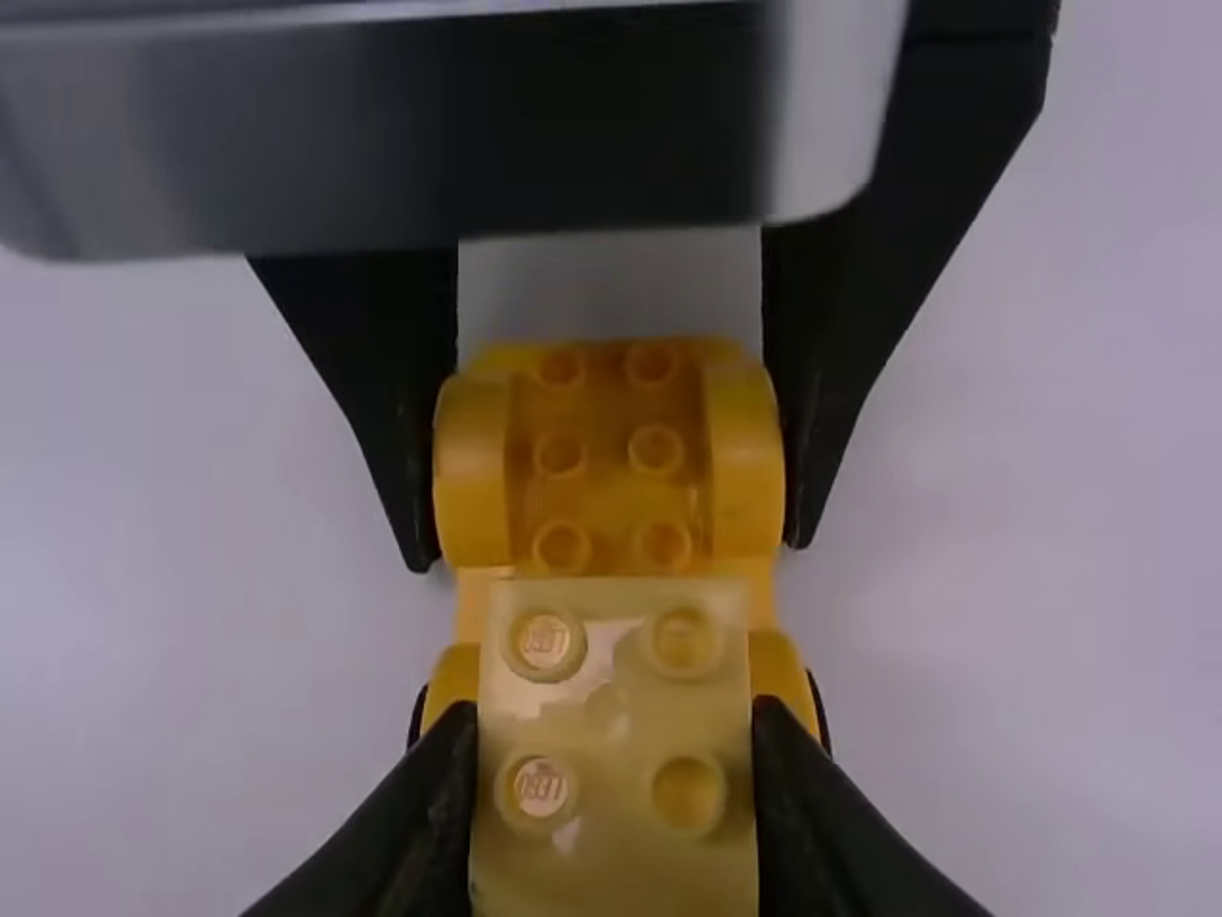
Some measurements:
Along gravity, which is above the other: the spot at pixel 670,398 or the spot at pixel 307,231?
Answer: The spot at pixel 307,231
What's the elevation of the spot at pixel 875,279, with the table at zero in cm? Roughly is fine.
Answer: Approximately 6 cm
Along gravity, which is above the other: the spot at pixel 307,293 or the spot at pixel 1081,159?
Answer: The spot at pixel 307,293
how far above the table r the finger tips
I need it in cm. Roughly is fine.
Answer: Approximately 4 cm
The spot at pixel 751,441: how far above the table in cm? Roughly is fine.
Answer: Approximately 4 cm
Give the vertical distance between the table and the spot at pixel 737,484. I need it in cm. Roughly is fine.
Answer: Approximately 4 cm
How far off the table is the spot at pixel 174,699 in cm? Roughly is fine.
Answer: Approximately 0 cm
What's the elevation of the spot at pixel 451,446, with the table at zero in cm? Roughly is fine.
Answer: Approximately 4 cm
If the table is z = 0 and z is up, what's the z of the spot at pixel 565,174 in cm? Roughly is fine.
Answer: Approximately 10 cm
